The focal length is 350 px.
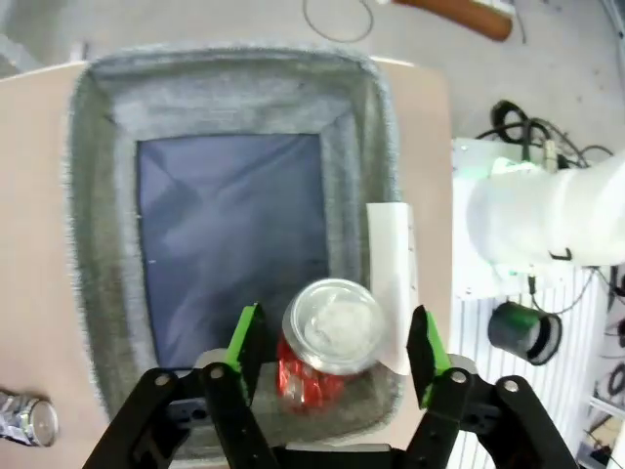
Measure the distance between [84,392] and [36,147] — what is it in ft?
0.65

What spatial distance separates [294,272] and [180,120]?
13.0 cm

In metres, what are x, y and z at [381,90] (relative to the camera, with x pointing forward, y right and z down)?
(0.190, 0.036, -0.095)

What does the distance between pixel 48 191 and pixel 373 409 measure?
0.28m

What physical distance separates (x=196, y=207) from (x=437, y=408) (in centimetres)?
19.5

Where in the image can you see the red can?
(331,327)

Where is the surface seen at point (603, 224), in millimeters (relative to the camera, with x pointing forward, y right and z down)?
(241, 252, -25)

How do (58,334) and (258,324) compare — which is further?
(58,334)

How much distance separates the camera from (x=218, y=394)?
0.10m

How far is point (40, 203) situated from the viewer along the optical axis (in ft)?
0.68

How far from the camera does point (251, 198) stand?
23.5cm

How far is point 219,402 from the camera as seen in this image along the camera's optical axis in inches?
3.67

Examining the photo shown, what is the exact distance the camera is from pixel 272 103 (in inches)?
8.52

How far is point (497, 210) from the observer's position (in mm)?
377

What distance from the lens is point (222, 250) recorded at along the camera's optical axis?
23.2cm

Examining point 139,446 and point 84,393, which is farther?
point 84,393

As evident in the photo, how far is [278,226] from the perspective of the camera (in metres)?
0.24

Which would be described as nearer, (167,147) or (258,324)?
(258,324)
